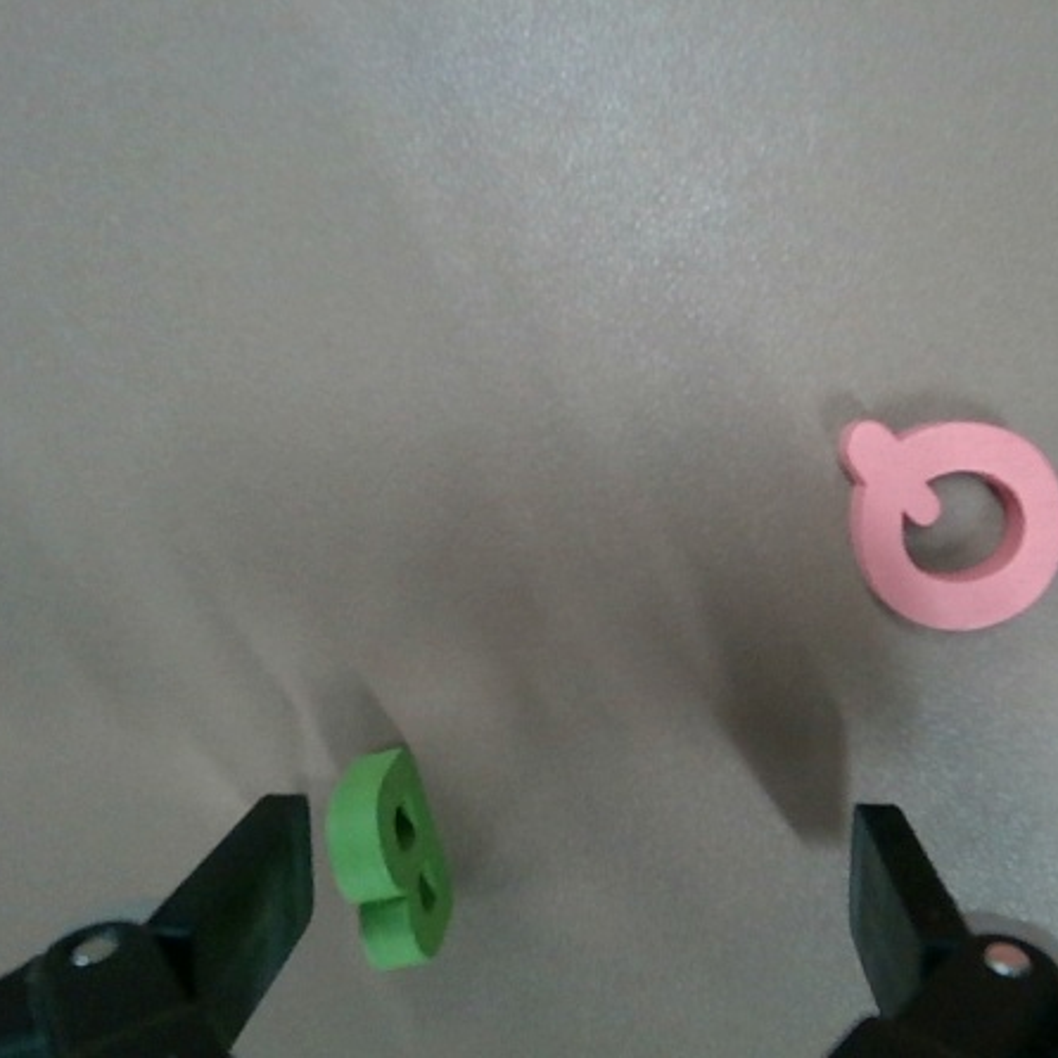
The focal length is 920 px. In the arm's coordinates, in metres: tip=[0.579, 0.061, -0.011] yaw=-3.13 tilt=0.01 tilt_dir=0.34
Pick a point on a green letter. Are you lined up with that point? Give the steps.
Green letter: pixel (397, 855)
Spot straight below the gripper: (583, 846)
Error right in the picture ≈ -0.028 m
Error up in the picture ≈ 0.008 m
Picture right, in the arm's axes = (cos(yaw), sin(yaw)) = (cos(-3.13), sin(-3.13)) = (-1.000, -0.012)
Picture up, in the arm's axes = (-sin(yaw), cos(yaw)) = (0.012, -1.000)
Move = error right × picture right + error up × picture up = -0.028 × (-1.000, -0.012) + 0.008 × (0.012, -1.000) = (0.028, -0.008) m
New position = tip + move = (0.579, 0.061) + (0.028, -0.008) = (0.607, 0.053) m
Length of the move = √(0.028² + (-0.008)²) = 0.029 m
Lined up (within 0.02 m)? 0.029 ≥ 0.02, so no
